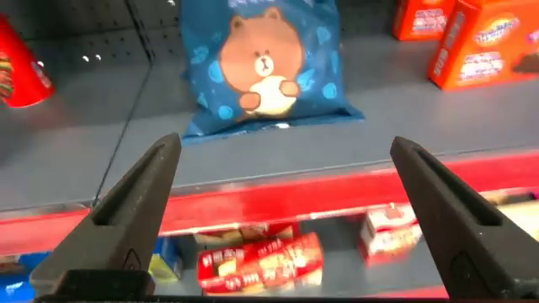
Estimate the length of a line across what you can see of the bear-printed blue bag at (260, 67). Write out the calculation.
Physical span: about 16.3 cm
Edges: (188, 70), (341, 64)
Span in the image = sqrt((341 - 188)^2 + (70 - 64)^2) = 153 px
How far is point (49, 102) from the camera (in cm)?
41.2
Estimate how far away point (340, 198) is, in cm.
28.0
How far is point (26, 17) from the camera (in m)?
0.419
